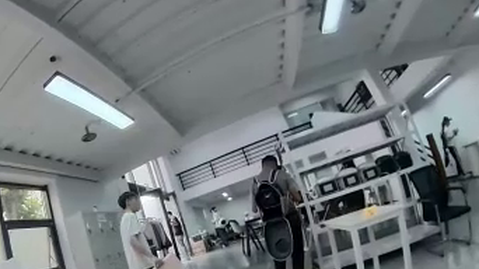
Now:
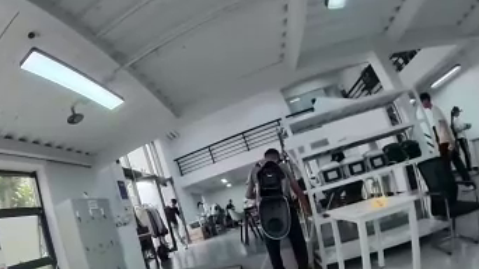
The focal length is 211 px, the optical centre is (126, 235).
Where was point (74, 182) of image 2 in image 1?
[83, 196]
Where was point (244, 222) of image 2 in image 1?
[245, 234]
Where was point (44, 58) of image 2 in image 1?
[63, 80]
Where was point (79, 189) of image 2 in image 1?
[88, 203]
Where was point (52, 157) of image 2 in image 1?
[62, 172]
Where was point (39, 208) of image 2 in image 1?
[50, 220]
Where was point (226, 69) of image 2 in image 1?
[227, 90]
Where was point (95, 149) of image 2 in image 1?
[103, 165]
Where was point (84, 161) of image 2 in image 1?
[92, 176]
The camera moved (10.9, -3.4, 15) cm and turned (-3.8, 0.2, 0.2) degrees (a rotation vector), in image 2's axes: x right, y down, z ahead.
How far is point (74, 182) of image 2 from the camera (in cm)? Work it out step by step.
Match in image 1: (83, 196)
Lens distortion: small
With the camera's turn undone = (83, 196) rotated by (3.8, -0.2, -0.2) degrees = (81, 181)
Parallax in x = 81 - 74 = 7 px, too small to triangulate
Depth: about 377.8 cm
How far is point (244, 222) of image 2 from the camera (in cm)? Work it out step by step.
Match in image 1: (245, 234)
Lens distortion: too large to triangulate
Depth: about 404.6 cm
